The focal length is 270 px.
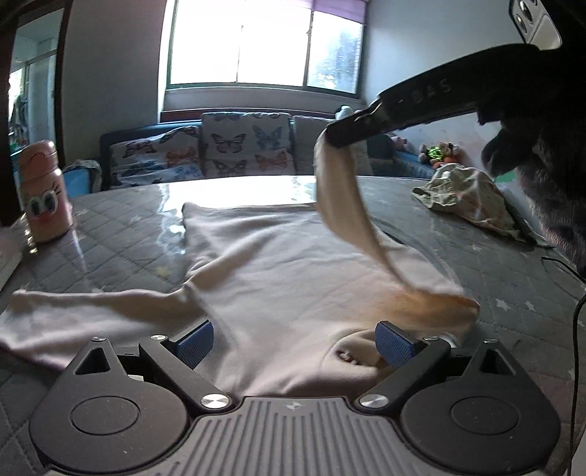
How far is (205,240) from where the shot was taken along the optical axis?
311mm

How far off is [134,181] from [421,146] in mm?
2148

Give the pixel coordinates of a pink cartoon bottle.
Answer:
(42, 194)

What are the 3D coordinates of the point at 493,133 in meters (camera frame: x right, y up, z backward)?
(1.377, 0.860, -1.365)

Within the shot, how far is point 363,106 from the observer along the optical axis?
2727 millimetres

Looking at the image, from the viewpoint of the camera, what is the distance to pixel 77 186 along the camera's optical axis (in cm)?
106.0

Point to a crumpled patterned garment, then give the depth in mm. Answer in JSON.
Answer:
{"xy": [465, 194], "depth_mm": 520}

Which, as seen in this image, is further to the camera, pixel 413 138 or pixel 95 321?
pixel 413 138

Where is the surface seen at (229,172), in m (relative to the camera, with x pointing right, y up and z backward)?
(-0.433, 0.553, -1.693)

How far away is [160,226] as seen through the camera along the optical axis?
36.2 cm

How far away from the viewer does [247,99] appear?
89.48 inches

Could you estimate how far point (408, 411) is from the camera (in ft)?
0.176

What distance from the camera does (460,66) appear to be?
7.5 centimetres

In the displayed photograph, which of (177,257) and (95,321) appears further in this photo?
(177,257)

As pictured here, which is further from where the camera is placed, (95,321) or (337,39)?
(337,39)

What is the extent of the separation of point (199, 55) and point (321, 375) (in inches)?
113.95

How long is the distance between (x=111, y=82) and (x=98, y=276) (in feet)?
6.415

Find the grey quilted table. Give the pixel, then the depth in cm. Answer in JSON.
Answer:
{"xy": [121, 242], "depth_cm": 31.5}

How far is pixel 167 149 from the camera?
1503 millimetres

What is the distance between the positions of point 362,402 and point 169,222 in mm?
388
